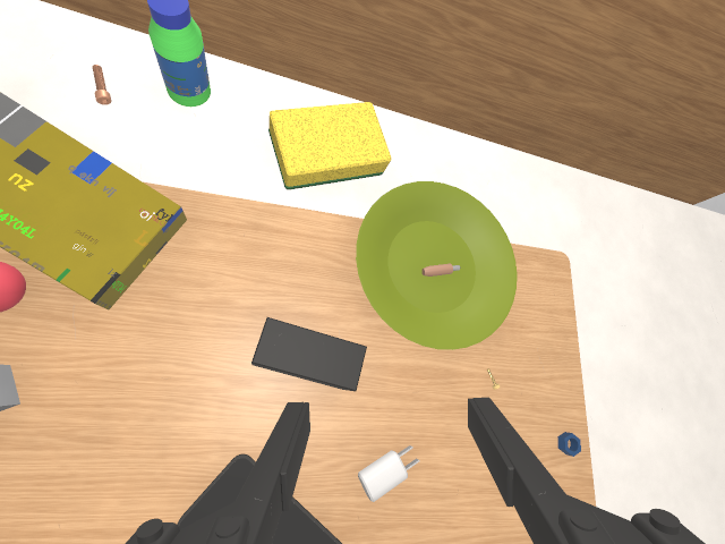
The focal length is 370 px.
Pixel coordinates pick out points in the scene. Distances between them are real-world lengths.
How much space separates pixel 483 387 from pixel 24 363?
40.0 cm

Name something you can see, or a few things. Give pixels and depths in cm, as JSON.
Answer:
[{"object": "bottle", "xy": [179, 51], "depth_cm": 31.9}, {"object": "sponge", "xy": [327, 144], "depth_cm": 37.7}, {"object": "box", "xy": [76, 210], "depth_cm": 30.0}, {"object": "block", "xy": [309, 355], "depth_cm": 29.6}, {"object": "plug", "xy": [384, 474], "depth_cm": 32.0}, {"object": "plate", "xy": [429, 239], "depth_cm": 41.0}]

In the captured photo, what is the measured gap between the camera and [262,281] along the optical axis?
1.162 ft

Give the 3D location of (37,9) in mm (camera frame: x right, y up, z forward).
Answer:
(-319, 258, 368)

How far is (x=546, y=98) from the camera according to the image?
660 millimetres

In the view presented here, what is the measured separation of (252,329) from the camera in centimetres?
34.0

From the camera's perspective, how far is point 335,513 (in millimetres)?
319

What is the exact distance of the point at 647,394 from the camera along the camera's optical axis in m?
0.438

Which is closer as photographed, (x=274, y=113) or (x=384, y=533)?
(x=384, y=533)

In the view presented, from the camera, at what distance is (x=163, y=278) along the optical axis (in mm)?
332

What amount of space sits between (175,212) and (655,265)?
0.577 m

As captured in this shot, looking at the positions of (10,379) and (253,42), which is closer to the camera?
(10,379)

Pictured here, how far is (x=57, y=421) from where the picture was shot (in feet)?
0.938

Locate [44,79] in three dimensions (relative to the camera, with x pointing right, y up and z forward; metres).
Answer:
(-0.299, 0.181, 0.352)

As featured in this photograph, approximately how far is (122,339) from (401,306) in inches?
9.75

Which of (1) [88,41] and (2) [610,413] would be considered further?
(2) [610,413]

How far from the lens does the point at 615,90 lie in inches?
24.63

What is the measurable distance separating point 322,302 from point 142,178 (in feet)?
0.672
